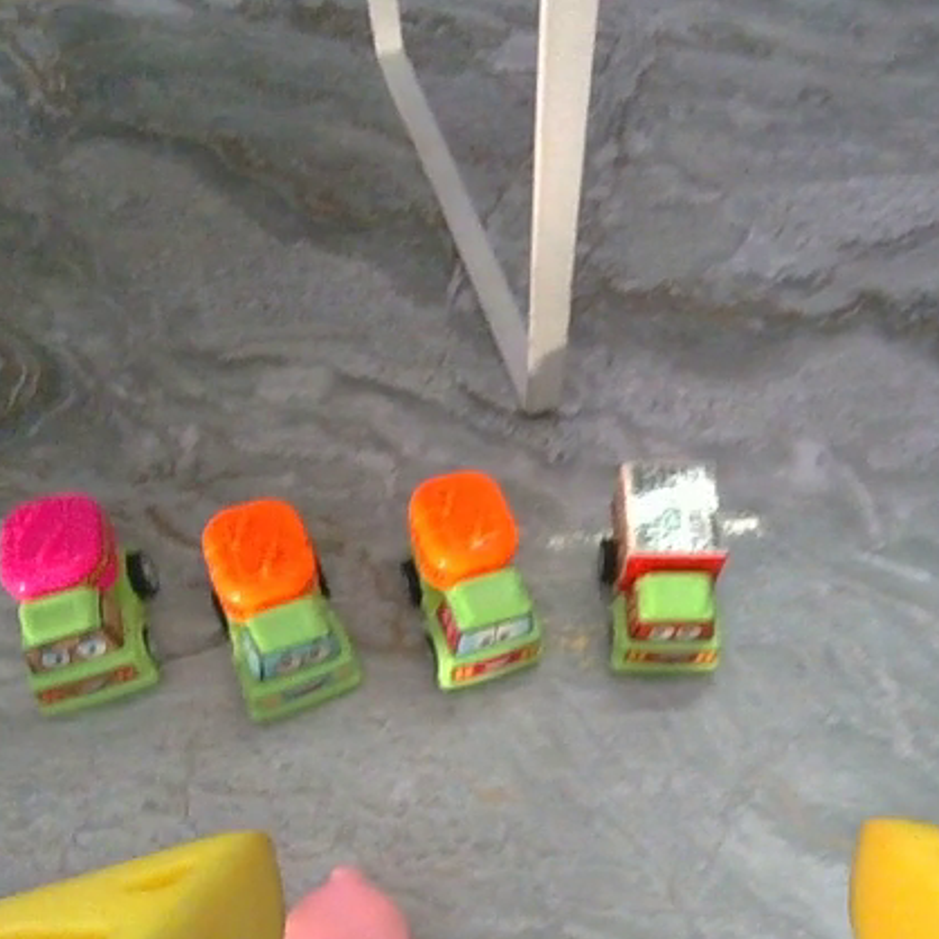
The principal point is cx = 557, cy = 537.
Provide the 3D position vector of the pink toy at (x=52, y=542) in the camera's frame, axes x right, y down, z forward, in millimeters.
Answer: [-127, 1, 218]
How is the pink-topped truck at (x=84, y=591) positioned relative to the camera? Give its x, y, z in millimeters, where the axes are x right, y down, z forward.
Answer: [-118, 13, 217]
